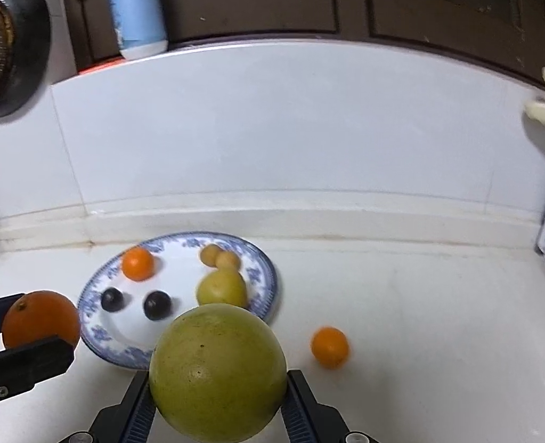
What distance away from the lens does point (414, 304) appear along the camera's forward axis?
32.3cm

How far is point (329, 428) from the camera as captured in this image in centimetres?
7.6

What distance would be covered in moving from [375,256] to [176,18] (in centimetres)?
40.0

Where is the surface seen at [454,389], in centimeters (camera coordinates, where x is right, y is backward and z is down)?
(16.6, -22.8, 13.2)

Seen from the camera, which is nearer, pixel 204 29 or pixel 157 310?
pixel 157 310

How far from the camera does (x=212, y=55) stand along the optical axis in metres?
0.335

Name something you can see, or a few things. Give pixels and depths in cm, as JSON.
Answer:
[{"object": "big green-yellow fruit", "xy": [217, 373], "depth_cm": 8.6}]

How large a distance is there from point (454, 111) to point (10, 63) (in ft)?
1.775

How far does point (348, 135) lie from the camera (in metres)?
0.380

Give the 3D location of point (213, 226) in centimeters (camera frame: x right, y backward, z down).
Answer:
(-7.6, -42.7, 0.7)

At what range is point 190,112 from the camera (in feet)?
1.208

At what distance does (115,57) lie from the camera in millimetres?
386

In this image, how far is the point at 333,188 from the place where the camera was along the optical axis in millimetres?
415

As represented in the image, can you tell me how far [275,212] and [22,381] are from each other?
351 mm

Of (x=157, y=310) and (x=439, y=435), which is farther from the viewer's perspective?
(x=157, y=310)

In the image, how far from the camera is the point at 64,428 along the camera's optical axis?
0.611ft

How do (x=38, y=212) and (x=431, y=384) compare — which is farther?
(x=38, y=212)

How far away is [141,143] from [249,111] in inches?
5.53
